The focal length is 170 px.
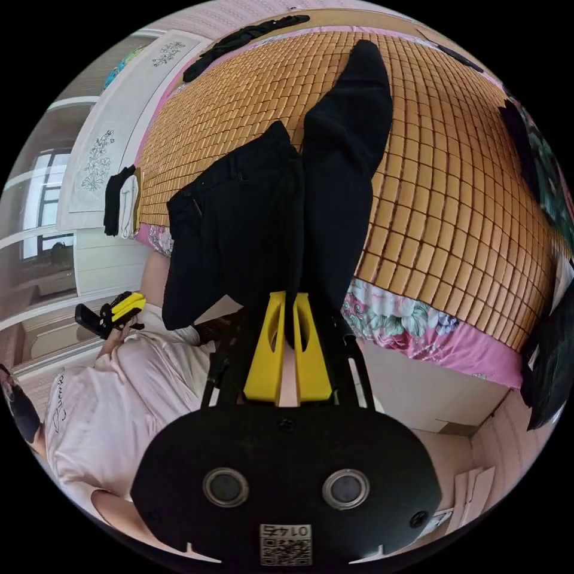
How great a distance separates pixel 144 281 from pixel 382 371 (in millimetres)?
959

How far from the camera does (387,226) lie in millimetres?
171

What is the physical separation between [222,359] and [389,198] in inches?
9.05

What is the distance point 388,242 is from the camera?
174 millimetres

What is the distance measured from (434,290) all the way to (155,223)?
0.685m

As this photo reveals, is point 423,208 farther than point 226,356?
Yes

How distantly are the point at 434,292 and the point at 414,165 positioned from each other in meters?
0.161

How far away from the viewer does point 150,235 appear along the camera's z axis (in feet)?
1.451

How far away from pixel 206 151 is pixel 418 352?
56.1cm

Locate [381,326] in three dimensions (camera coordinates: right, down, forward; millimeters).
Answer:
(125, 44, 202)

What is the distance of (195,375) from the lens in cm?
28.3

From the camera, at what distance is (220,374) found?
65 mm

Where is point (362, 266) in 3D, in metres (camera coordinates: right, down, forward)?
(0.091, -0.033, 0.193)

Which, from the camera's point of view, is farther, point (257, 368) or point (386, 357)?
point (386, 357)

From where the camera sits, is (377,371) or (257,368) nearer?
(257,368)

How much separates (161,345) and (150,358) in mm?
47

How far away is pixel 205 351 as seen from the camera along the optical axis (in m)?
0.347

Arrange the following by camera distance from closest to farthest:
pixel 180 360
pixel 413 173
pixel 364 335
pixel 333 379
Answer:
pixel 333 379
pixel 413 173
pixel 364 335
pixel 180 360

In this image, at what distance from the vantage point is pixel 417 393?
548mm

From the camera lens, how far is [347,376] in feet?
0.209

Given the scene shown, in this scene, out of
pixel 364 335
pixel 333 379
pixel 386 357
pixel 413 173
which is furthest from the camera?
pixel 386 357

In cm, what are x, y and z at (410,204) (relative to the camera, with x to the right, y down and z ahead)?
(14.7, -10.6, 15.2)

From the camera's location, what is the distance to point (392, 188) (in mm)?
157
